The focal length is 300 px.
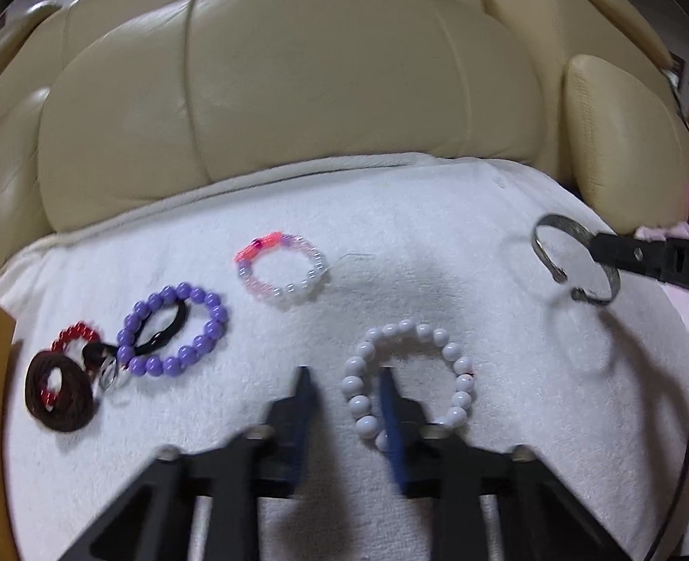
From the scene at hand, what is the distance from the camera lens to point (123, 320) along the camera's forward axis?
14.4 cm

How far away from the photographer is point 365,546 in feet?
0.255

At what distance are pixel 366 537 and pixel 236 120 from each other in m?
0.289

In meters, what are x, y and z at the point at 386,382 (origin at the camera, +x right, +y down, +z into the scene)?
(0.016, 0.039, 0.110)

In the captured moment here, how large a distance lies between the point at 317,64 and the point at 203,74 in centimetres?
10.2

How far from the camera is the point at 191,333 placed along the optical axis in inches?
5.43

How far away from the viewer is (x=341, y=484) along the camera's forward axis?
95 mm

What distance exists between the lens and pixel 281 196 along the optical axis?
226 millimetres

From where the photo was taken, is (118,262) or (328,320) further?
(118,262)

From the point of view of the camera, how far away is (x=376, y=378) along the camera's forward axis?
0.413ft

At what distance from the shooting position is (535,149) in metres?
0.360

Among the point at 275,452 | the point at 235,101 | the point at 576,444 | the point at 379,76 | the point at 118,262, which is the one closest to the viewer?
the point at 275,452

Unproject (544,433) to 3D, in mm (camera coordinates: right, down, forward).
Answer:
(95, 70, 104)

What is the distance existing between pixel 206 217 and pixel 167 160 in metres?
0.077

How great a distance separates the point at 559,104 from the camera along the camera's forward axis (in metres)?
0.327

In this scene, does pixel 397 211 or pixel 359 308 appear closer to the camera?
pixel 359 308

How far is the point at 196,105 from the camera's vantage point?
0.204 m

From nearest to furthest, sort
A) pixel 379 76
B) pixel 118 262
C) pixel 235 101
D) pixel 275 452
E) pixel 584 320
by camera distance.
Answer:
1. pixel 275 452
2. pixel 584 320
3. pixel 118 262
4. pixel 235 101
5. pixel 379 76

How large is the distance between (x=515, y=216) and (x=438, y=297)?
122 mm

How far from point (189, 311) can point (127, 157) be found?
0.615ft

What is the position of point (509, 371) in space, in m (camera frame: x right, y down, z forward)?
(0.082, 0.044, 0.127)

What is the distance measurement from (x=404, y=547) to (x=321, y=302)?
4.79 inches

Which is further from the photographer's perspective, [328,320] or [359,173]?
[359,173]
